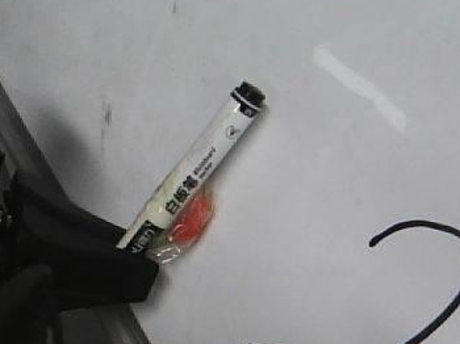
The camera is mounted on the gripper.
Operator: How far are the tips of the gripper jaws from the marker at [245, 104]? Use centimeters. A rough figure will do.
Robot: 19
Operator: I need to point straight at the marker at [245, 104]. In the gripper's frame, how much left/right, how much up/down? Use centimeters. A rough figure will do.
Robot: left by 1, down by 2
